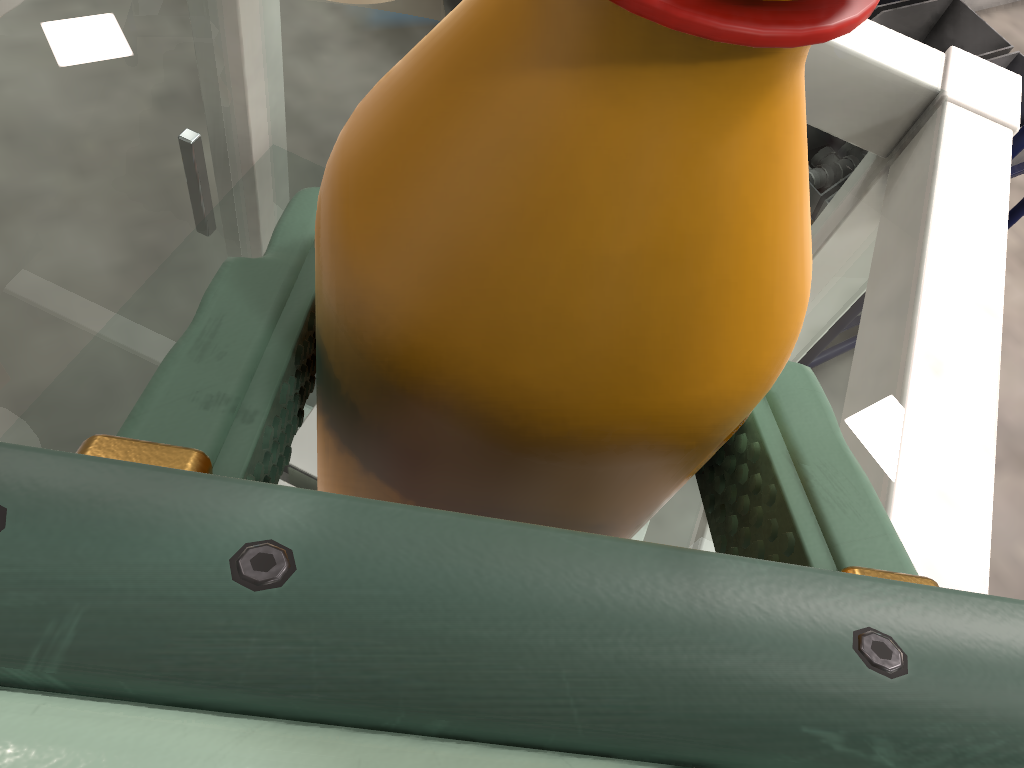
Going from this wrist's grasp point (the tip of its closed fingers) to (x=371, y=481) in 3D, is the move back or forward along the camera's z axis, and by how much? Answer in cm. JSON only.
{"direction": "back", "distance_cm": 4.0}

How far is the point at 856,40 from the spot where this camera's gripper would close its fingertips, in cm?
32.6

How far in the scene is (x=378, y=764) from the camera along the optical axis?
4.9cm

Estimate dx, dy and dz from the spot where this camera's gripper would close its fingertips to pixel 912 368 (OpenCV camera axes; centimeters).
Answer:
(14.3, 1.5, 13.1)

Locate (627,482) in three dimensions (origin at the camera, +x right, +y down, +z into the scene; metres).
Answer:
(0.014, 0.012, 0.094)

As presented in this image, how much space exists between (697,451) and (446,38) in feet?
0.175

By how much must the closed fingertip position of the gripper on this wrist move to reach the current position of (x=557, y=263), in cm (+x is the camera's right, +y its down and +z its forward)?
(0.3, 1.0, -7.8)

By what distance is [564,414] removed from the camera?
0.266 feet

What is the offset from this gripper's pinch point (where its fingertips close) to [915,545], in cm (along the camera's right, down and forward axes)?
(12.4, 7.1, 9.3)

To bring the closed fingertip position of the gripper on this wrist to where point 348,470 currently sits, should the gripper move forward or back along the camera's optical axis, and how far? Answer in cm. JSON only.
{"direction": "back", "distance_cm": 3.4}

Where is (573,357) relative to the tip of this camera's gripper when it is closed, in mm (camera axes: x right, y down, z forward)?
(5, 18, -74)

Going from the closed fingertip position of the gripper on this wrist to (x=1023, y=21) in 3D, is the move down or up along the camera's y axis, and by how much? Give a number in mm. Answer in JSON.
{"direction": "up", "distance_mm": 1067}

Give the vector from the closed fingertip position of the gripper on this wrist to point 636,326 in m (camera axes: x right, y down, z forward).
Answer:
(0.011, 0.015, -0.075)

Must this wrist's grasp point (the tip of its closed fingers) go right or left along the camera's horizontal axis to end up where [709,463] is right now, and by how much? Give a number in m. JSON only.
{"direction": "right", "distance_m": 0.030}

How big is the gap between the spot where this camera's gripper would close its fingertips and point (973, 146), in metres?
0.310

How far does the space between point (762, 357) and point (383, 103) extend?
0.164 feet

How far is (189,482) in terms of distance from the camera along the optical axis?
6.4 cm

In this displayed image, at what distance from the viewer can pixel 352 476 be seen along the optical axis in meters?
0.117

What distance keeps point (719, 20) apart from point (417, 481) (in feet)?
0.213

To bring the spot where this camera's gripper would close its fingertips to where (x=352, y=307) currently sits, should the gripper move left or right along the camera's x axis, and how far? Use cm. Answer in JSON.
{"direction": "left", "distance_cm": 1.9}
